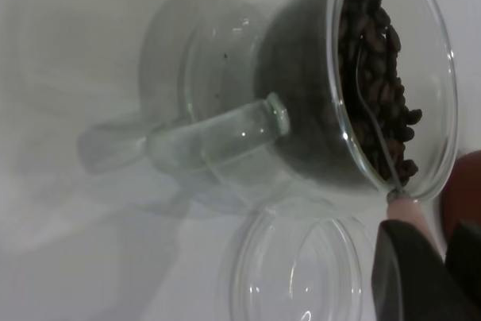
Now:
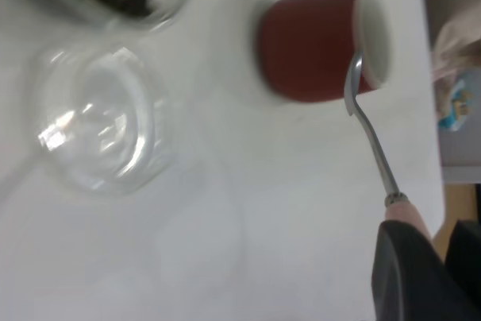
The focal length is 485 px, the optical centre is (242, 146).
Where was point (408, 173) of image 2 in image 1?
out of view
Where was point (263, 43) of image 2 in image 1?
[448, 197]
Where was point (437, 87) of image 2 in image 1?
out of view
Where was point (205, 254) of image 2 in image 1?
out of view
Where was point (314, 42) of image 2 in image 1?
out of view
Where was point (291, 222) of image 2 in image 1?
out of view
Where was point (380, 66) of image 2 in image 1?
out of view
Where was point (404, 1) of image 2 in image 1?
out of view
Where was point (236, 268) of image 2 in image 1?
out of view
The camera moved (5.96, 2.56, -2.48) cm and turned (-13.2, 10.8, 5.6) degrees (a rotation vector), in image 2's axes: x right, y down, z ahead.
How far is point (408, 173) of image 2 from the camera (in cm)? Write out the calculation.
Same point in image 1: out of view, so can't triangulate
Estimated depth ≈ 72.1 cm
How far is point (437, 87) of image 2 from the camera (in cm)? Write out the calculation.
Same point in image 1: out of view, so can't triangulate
Estimated depth ≈ 136.8 cm
